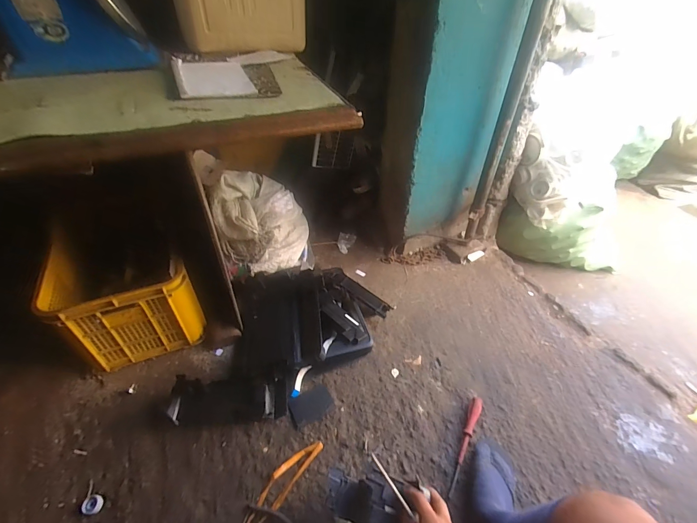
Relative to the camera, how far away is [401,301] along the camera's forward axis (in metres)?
1.28

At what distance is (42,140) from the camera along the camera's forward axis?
0.58 metres

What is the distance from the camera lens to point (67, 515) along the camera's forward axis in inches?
32.31

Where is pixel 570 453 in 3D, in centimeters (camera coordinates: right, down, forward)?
(59.4, 51.4, 91.8)

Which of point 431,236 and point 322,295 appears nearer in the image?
point 322,295

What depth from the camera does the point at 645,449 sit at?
0.92 meters

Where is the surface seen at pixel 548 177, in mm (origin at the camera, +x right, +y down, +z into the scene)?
(750, -317, 1288)

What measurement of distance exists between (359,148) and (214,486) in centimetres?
124.9

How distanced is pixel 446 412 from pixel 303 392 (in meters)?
0.42

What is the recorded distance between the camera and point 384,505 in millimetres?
549

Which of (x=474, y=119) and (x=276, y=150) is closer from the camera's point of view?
(x=474, y=119)

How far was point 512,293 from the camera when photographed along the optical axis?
132.7 cm

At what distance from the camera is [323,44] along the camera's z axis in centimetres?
115.4

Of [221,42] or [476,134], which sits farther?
[476,134]

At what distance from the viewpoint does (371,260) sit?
1.43 m

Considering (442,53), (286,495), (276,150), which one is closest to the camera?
(286,495)

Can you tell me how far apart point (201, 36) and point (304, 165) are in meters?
0.59

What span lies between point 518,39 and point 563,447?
3.862 ft

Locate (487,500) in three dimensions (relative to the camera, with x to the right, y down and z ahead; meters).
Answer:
(0.316, 0.542, 0.779)

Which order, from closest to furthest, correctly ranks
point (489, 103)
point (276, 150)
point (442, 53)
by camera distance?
point (442, 53), point (489, 103), point (276, 150)

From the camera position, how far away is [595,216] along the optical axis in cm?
150.3

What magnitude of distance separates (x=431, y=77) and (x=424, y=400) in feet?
3.10

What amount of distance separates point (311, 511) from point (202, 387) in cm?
43.9
